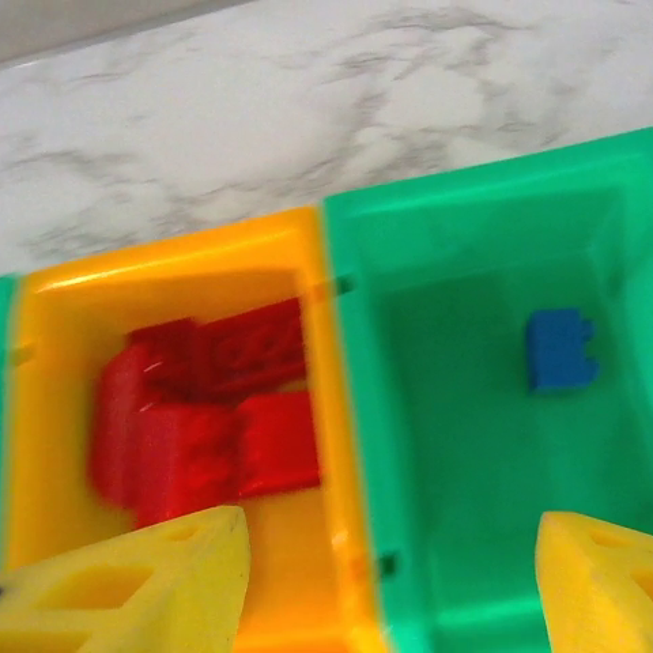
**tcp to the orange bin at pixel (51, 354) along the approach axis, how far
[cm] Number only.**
10.4

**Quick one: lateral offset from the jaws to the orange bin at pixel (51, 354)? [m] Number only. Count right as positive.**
-0.127

